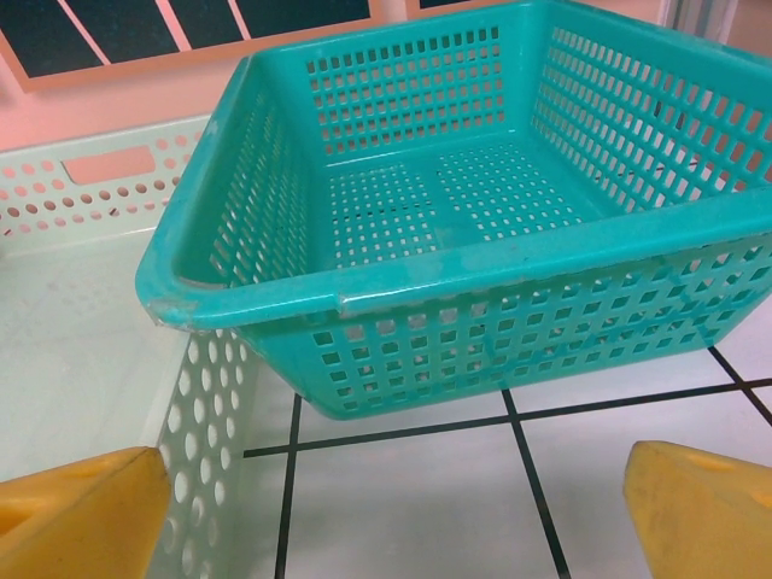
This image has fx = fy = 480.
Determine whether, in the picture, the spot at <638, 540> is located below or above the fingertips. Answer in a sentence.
In the picture, the spot at <638, 540> is below the fingertips.
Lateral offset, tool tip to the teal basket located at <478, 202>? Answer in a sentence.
The lateral move that lines the hand up with the teal basket located at <478, 202> is 65 millimetres right.
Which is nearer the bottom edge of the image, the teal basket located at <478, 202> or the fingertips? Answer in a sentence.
The fingertips are closer to the bottom edge than the teal basket located at <478, 202>.
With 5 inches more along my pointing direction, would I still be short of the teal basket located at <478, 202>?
yes
